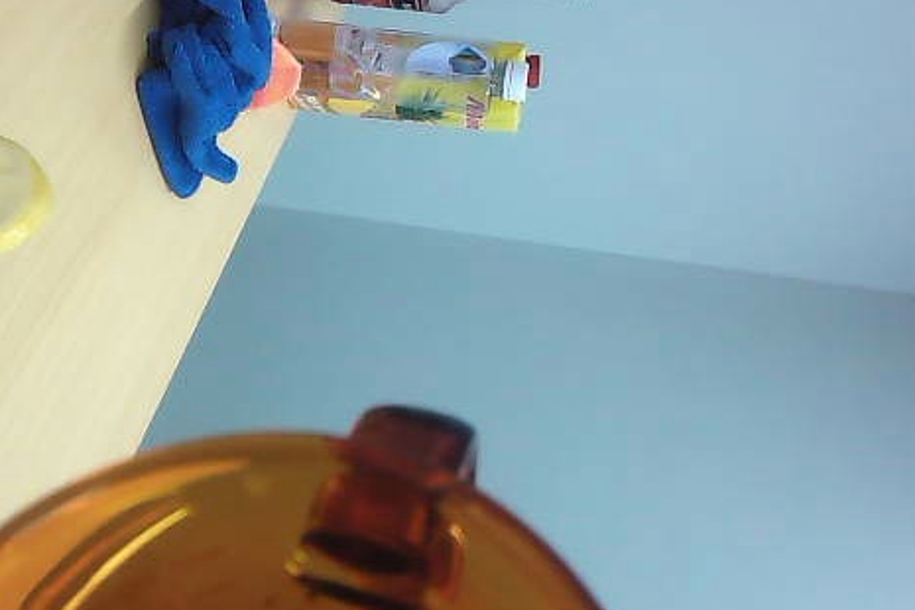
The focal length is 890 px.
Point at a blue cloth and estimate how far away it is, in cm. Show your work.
Location: (203, 75)
Opposite edges: (147, 56), (269, 70)
Apparent size = sqrt((269 - 147)**2 + (70 - 56)**2) = 123 px
Physical size ~ 7.8 cm
Distance from the camera = focal length * physical size / apparent size = 890 * 7.8 / 123 = 56.4 cm
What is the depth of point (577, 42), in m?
1.97
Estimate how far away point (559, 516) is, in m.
1.91
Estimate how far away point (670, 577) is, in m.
1.82
